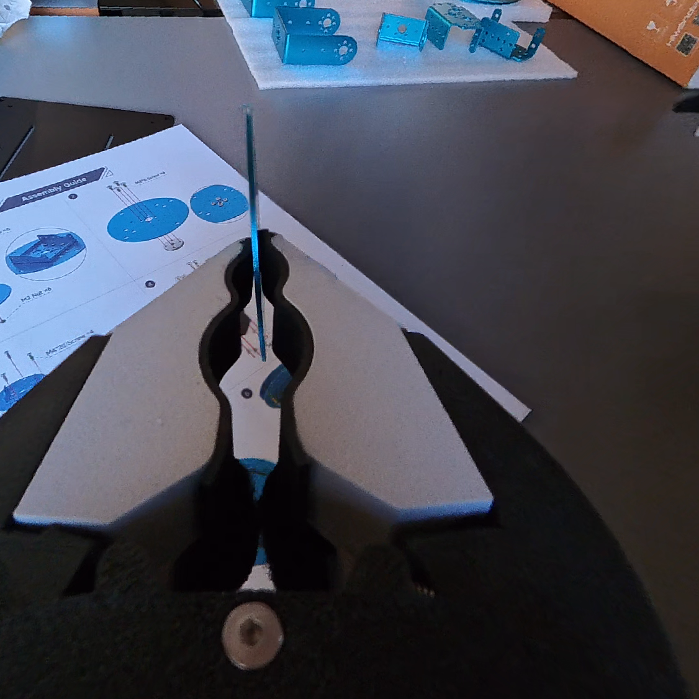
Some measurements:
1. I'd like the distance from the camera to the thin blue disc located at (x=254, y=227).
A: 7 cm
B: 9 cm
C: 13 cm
C
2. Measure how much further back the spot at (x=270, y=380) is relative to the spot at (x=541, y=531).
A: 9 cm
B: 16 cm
B
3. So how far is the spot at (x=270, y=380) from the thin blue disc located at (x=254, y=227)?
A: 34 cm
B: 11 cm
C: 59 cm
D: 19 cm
B
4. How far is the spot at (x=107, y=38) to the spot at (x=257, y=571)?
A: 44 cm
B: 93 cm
A
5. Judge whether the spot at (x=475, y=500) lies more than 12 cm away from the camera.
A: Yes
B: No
B
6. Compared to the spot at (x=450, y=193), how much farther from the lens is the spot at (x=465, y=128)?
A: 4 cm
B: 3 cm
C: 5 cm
C
